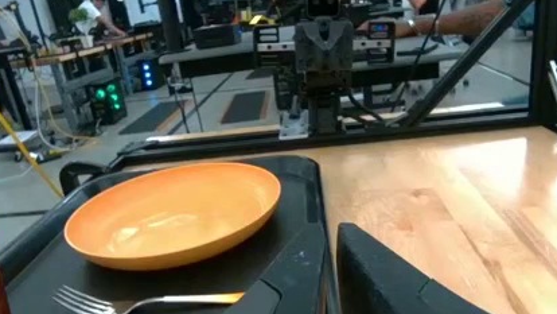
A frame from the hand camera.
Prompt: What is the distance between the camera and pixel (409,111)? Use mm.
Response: 784 mm.

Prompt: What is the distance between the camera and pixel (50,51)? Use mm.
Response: 4446 mm.

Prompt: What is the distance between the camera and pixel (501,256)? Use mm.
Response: 398 mm.

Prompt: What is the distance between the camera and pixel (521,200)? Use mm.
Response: 494 mm.

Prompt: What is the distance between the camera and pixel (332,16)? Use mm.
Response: 587 mm.

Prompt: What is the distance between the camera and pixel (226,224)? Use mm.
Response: 538 mm.

